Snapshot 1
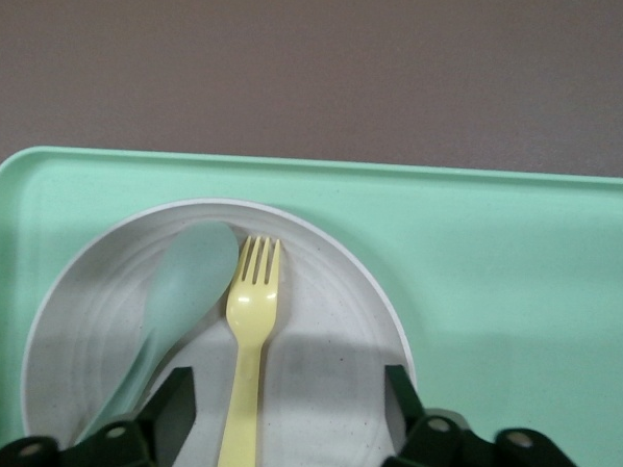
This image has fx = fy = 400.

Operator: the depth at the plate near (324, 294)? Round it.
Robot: approx. 22 cm
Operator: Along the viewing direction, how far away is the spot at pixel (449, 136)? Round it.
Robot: approx. 22 cm
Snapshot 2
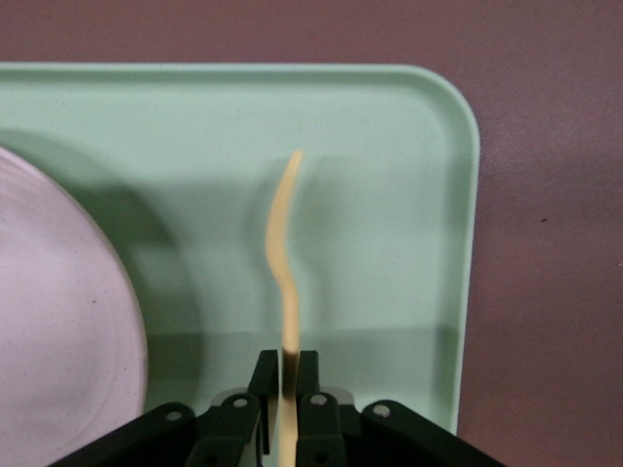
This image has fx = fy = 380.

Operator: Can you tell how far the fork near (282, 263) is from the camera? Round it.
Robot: approx. 17 cm
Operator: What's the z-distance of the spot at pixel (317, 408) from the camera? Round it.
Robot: approx. 11 cm
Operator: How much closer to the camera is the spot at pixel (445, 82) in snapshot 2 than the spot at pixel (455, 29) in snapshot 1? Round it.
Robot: 7 cm
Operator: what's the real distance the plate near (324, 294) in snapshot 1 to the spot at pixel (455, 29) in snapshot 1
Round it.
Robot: approx. 16 cm
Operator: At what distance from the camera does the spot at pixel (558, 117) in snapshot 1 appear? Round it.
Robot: approx. 21 cm
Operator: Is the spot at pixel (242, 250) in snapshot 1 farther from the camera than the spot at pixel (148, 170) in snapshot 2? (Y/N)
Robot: Y
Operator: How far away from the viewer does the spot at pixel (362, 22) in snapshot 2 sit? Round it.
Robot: approx. 16 cm
